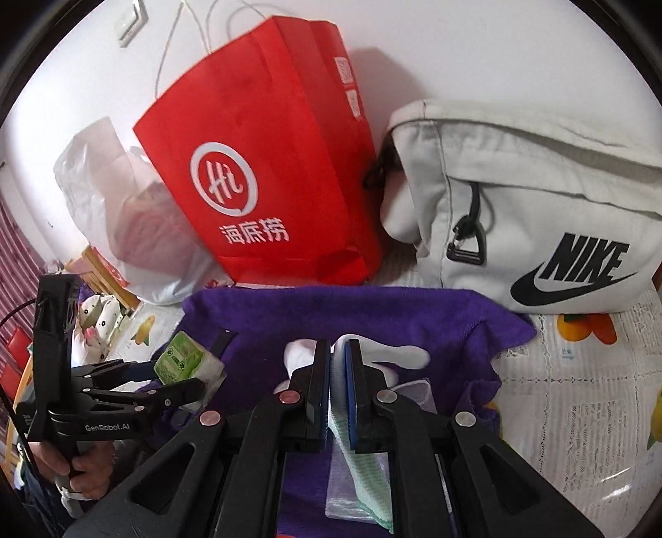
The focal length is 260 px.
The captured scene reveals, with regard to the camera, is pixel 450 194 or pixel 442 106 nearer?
pixel 442 106

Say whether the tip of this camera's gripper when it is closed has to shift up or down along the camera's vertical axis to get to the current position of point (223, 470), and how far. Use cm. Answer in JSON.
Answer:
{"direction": "down", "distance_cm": 1.9}

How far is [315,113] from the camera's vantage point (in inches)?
6.07

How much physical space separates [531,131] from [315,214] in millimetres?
189

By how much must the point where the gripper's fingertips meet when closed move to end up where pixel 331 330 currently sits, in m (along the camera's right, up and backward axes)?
(-0.006, -0.011, -0.117)

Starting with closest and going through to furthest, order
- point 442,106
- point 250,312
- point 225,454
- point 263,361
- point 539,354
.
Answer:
point 225,454 → point 442,106 → point 539,354 → point 263,361 → point 250,312

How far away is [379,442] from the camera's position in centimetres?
6.6

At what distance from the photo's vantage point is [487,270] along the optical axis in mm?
178

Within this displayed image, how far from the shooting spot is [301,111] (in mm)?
151

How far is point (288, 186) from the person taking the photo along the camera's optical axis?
202 millimetres

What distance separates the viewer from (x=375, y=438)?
0.216ft

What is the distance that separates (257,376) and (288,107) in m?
0.24

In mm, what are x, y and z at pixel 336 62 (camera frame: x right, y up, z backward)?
(0, 195, -165)

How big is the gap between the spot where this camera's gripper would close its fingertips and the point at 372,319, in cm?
10.9

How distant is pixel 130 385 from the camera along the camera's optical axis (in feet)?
0.87

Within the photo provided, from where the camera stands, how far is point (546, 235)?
0.14m

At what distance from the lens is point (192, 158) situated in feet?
0.67

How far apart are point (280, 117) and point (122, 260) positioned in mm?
290

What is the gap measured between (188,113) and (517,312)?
349 mm

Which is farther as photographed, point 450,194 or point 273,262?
point 273,262

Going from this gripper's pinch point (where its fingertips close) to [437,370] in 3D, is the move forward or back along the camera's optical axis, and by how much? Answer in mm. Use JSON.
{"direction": "forward", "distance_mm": 48}

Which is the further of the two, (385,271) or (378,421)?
(385,271)

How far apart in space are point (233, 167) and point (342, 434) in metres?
0.22

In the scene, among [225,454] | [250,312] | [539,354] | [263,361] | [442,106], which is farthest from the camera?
[250,312]

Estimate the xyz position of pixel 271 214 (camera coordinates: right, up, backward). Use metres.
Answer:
(-0.061, 0.063, -0.230)

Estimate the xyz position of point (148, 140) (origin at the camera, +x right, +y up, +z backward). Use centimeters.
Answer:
(-21.5, 16.1, -19.8)
